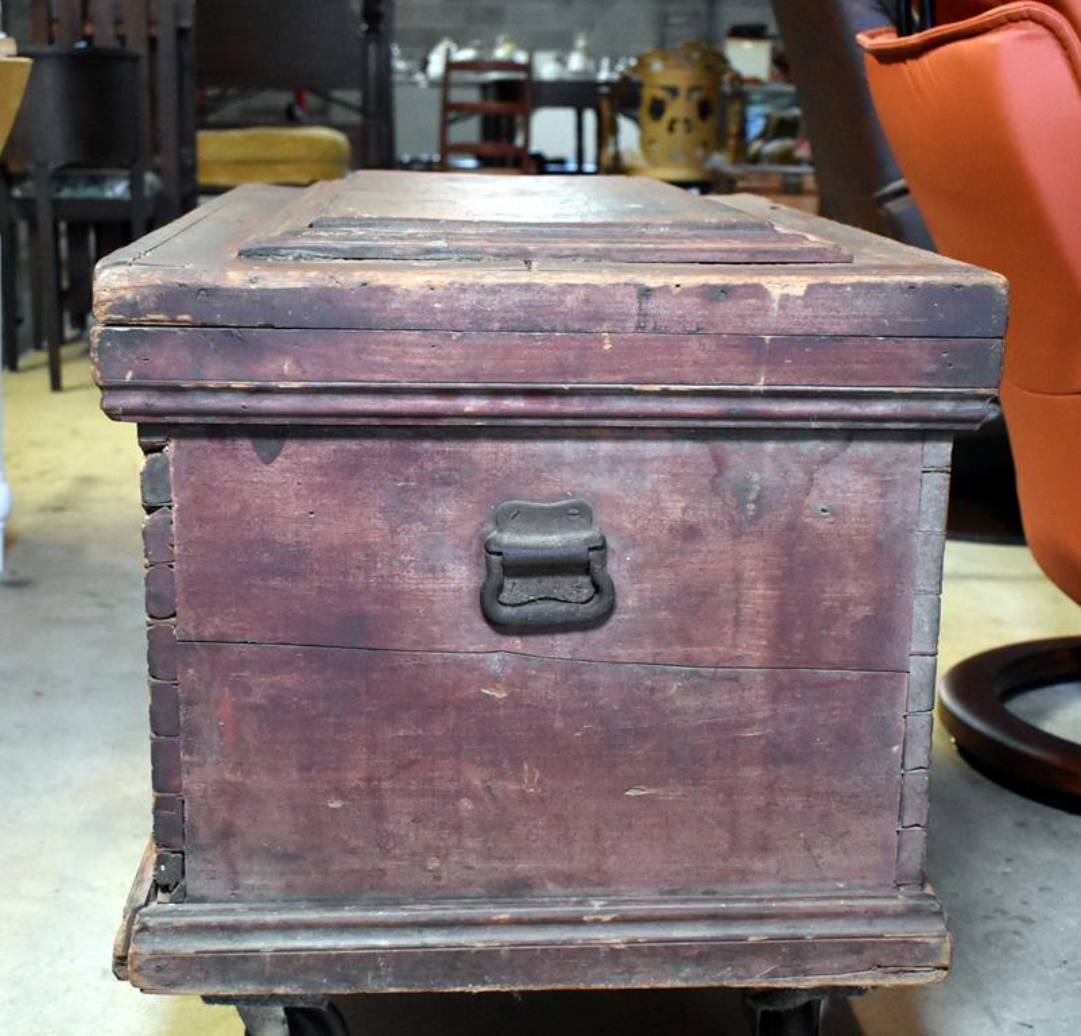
I'd like the distance from the camera to the spot at pixel (894, 378). 1.58 meters
How far from the camera would you say the metal handle plate is? 1.61 meters
How far does the camera sit from the raised panel on lid? 1.74 meters
Tell me how far into the scene the spot at pixel (634, 750) sits, measured from the camera. 1.66 meters
I'm wondering how far the spot at pixel (515, 483) is from the metal handle plate located at (546, 568). 0.06 meters
is the spot at pixel (506, 652) closer than 4 meters to the camera
Return a boolean. true
Checking: how far is the raised panel on lid located at (526, 224) from the spot at pixel (894, 378)? 0.33 meters
What's the depth to the spot at pixel (515, 483)? 1.61 meters
